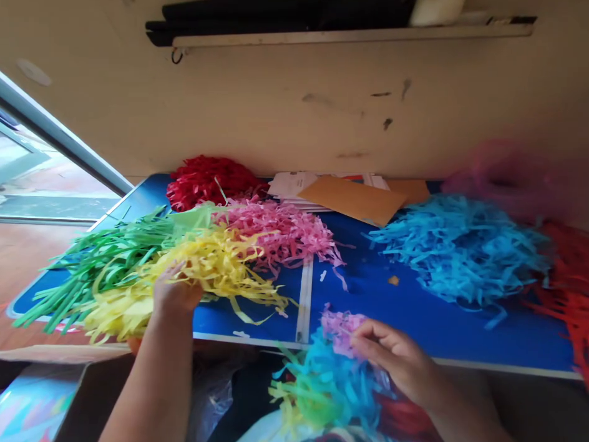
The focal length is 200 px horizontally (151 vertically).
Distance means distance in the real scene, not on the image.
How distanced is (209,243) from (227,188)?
0.889 ft

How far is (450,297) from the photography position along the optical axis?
0.365m

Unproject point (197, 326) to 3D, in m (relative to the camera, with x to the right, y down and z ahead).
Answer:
(-0.177, 0.257, 0.358)

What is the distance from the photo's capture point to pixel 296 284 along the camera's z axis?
41.3 centimetres

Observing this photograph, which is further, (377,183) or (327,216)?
(377,183)

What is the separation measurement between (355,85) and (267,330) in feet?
2.214

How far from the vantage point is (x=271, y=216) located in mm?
461

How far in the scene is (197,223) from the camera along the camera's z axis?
41.4 cm

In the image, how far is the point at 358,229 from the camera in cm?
50.0

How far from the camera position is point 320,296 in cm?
39.1

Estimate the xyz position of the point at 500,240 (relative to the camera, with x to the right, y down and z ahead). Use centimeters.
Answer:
(38.5, 4.7, 36.9)

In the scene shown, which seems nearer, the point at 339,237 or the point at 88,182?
the point at 339,237

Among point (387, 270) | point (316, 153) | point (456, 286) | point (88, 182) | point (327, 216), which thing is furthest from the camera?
point (88, 182)

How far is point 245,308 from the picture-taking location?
37.3 centimetres

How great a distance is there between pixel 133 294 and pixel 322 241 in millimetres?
401

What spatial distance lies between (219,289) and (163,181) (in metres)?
0.557

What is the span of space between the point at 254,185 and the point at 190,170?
0.198 meters

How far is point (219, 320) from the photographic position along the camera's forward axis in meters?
0.371

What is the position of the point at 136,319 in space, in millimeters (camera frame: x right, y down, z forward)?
(-285, 235, 351)

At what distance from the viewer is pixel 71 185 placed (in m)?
1.550

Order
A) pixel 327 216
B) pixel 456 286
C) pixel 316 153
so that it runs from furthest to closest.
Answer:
pixel 316 153 → pixel 327 216 → pixel 456 286

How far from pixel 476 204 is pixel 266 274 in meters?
0.485

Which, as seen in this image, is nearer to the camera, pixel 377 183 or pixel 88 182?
pixel 377 183
